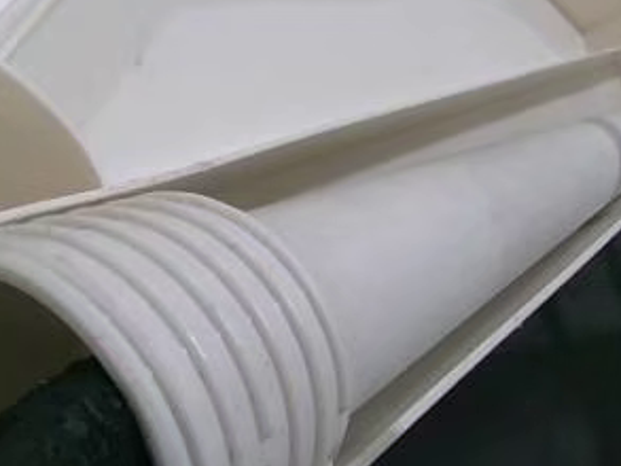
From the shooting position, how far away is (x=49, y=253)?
0.262 feet

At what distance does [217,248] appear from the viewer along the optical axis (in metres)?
0.086

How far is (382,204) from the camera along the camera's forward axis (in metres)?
0.132

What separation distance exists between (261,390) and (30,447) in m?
0.021

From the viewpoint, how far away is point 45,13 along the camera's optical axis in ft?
0.435

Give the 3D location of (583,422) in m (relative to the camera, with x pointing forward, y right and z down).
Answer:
(0.282, 0.091, 0.064)

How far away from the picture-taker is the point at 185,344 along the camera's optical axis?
7.6cm

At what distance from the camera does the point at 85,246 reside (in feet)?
0.269

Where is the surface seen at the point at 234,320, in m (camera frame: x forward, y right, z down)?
(0.080, -0.007, 0.008)

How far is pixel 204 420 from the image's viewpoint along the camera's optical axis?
2.90 inches

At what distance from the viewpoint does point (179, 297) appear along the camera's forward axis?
79 millimetres

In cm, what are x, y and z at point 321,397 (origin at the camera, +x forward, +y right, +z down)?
(8.8, 0.1, 1.7)

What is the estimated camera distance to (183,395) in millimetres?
73
